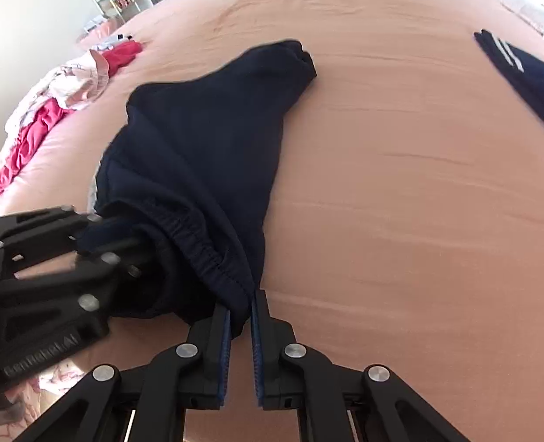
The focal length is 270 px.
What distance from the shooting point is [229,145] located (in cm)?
18.1

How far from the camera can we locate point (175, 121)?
190mm

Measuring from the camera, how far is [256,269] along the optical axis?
5.62 inches

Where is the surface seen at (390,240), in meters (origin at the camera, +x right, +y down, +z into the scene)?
(0.068, 0.011, 0.146)

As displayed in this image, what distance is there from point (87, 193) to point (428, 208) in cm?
31.0

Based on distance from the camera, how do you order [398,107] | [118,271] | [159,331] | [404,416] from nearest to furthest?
[404,416]
[118,271]
[159,331]
[398,107]

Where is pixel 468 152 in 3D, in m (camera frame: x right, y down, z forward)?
(0.152, -0.053, 0.163)

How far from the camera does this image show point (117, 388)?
5.7 centimetres

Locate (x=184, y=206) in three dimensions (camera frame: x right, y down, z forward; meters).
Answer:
(-0.048, -0.008, 0.145)

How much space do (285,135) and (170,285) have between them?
0.471 ft

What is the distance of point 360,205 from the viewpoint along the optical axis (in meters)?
0.162

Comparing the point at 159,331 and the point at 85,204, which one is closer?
the point at 159,331

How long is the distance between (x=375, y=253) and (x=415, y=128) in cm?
11.4

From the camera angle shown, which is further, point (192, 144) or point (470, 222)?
point (192, 144)

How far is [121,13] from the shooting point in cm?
159.6

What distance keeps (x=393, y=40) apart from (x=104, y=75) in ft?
1.641

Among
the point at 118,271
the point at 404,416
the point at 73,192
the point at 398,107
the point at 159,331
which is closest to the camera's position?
the point at 404,416

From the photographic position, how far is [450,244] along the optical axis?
0.135 metres

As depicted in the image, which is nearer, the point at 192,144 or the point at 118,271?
the point at 118,271

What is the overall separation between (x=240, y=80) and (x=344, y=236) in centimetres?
15.8

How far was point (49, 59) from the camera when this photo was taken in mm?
1282

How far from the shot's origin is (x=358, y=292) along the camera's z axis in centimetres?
13.6

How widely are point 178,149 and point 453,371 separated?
216mm
